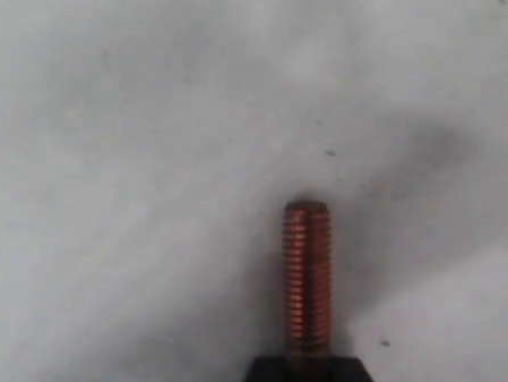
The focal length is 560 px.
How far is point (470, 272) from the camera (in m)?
0.131
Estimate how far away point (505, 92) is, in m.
0.118
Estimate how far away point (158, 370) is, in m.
0.122
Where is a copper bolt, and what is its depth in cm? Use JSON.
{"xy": [308, 280], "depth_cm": 11.1}
